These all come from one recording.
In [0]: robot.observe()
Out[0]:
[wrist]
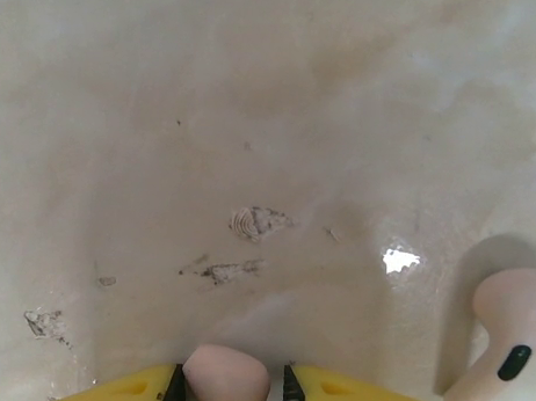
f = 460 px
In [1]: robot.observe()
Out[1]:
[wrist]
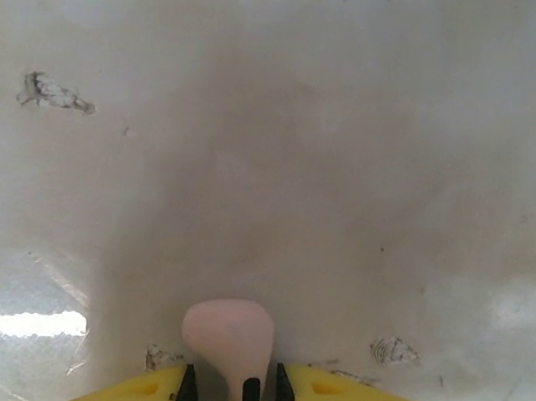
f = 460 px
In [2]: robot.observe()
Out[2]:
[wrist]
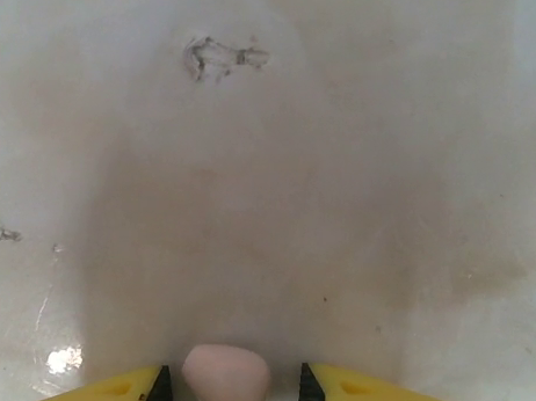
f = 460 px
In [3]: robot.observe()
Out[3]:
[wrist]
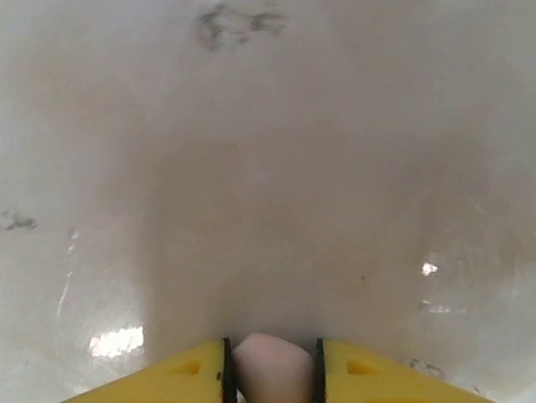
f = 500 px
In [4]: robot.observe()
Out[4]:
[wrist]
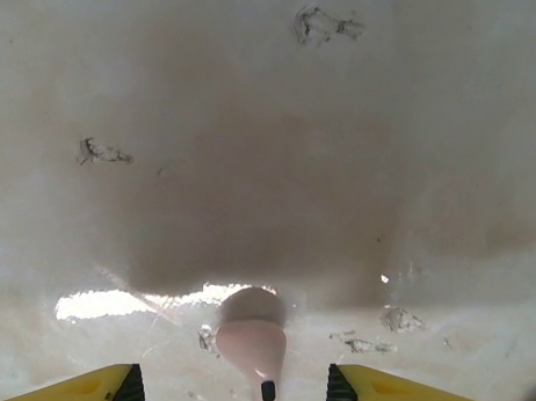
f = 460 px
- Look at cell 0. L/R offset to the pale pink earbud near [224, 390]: Left 2 mm.
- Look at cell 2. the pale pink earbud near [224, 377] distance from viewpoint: 87 mm.
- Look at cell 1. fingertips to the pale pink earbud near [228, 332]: Left 2 mm, up 15 mm, back 1 mm.
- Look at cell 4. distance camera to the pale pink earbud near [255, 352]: 109 mm.
